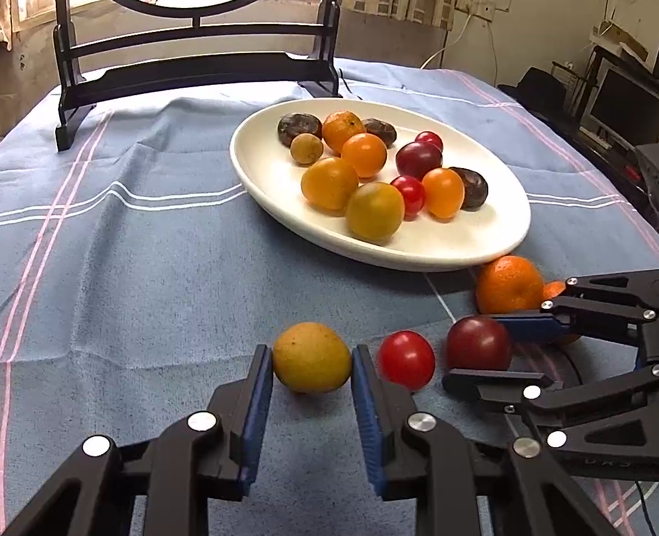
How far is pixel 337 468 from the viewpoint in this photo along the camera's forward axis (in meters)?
0.135

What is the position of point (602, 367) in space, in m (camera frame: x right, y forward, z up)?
(0.199, 0.189, -0.071)

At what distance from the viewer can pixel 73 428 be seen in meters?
0.119

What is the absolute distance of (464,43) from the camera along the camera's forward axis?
104.4 centimetres

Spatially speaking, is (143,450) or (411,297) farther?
(411,297)

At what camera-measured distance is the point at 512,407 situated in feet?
0.426

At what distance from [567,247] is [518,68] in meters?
1.331

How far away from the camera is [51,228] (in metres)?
0.204

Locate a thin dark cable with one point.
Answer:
(653, 531)

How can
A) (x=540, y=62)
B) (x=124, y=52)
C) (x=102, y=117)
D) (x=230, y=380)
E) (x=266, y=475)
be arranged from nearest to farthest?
(x=266, y=475) → (x=230, y=380) → (x=102, y=117) → (x=124, y=52) → (x=540, y=62)

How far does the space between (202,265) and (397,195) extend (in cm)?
13.1

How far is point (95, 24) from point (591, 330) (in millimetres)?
1256

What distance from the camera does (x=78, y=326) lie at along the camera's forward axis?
0.492 ft

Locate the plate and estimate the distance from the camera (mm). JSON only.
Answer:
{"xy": [498, 231], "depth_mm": 254}

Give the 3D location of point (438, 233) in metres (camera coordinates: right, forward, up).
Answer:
(0.082, 0.253, 0.026)

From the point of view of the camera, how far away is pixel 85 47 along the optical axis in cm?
28.0

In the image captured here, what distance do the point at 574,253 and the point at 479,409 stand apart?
0.218 meters

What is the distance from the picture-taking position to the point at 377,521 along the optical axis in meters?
0.118

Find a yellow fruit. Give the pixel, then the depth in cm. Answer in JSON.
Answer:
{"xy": [311, 358], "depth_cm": 11.4}

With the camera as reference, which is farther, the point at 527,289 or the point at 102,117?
the point at 102,117
